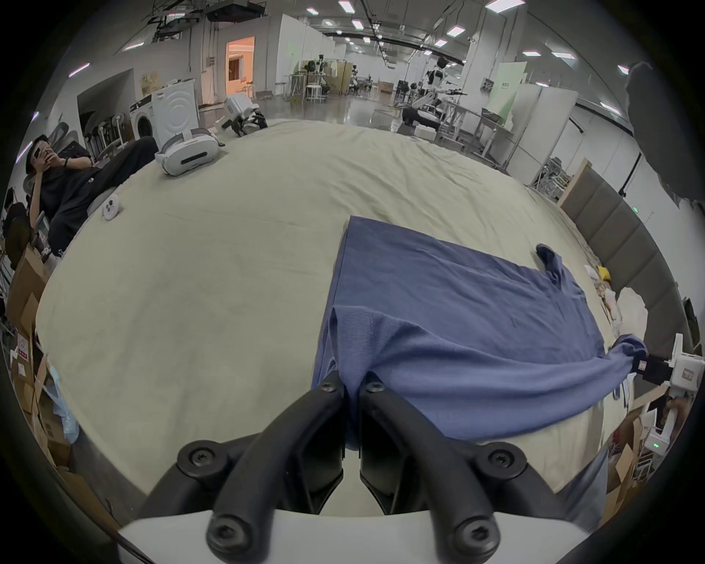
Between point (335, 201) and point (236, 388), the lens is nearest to point (236, 388).
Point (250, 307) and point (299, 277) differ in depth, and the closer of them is point (250, 307).
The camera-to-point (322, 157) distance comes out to 46cm.
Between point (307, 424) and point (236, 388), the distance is 14cm.
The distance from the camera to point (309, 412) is 7cm.
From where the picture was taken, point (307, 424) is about 6cm away.
